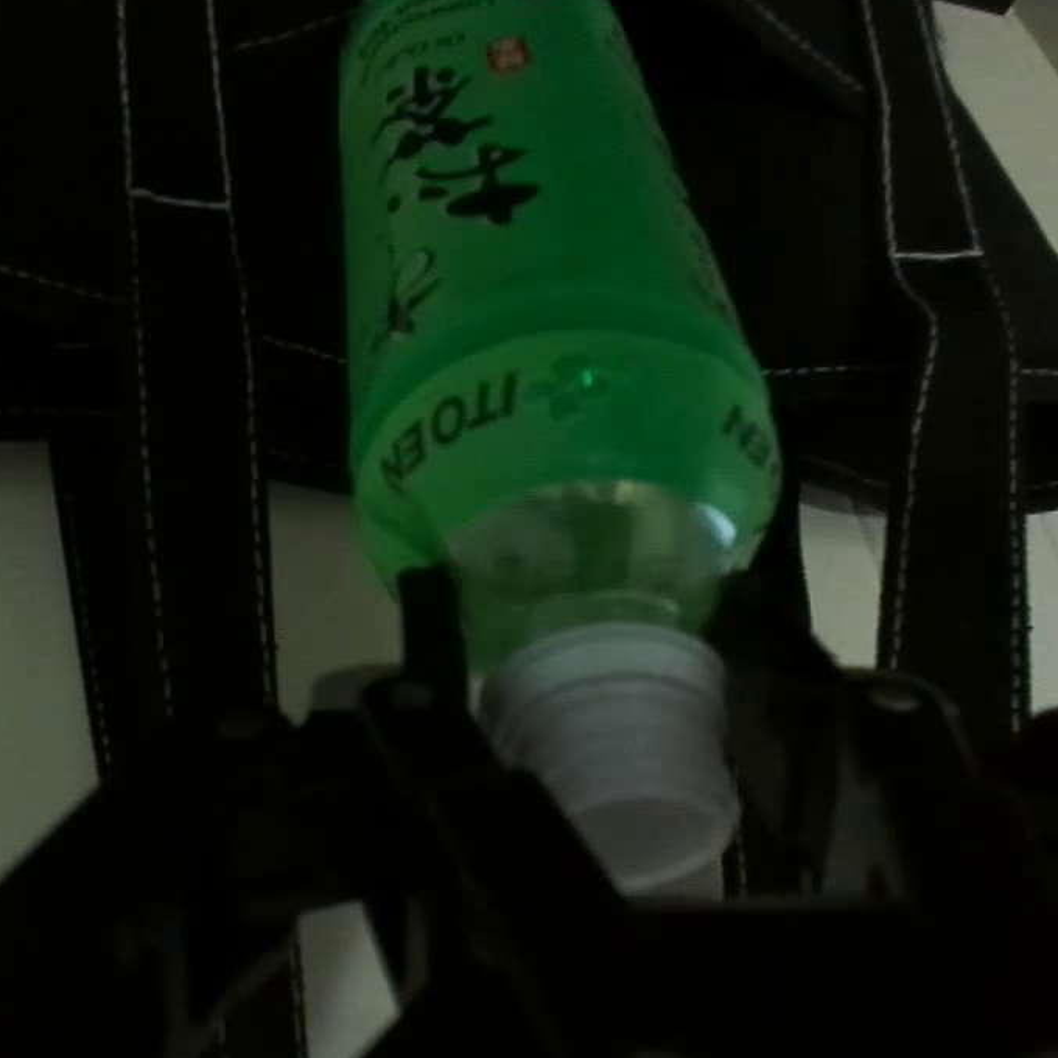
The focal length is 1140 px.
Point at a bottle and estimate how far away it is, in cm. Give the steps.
Location: (559, 402)
Edge pixels: (352, 429), (769, 415)
Span in pixels = sqrt((769 - 352)**2 + (429 - 415)**2) = 417 px
True span ~ 6.2 cm
Depth = focal length * true span / span in pixels = 1140 * 6.2 / 417 = 16.9 cm
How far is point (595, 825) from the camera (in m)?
0.137
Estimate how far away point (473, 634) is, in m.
0.160
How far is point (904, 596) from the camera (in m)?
0.276
